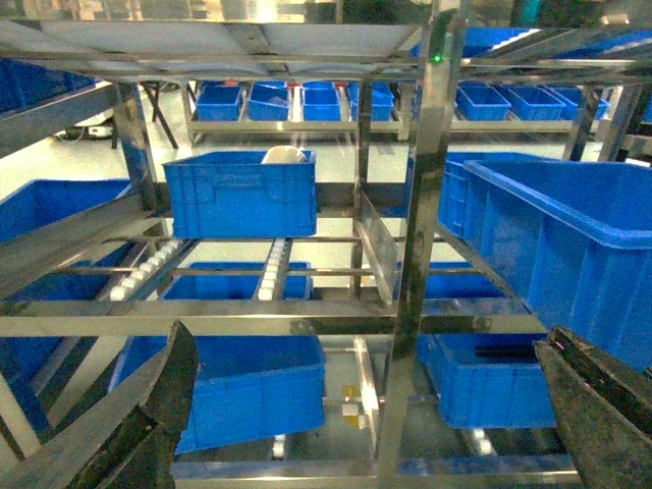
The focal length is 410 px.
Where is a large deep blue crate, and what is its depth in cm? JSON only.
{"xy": [225, 196], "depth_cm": 86.9}
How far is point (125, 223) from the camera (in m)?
1.106
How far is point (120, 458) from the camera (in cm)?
6.7
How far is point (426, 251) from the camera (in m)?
0.546
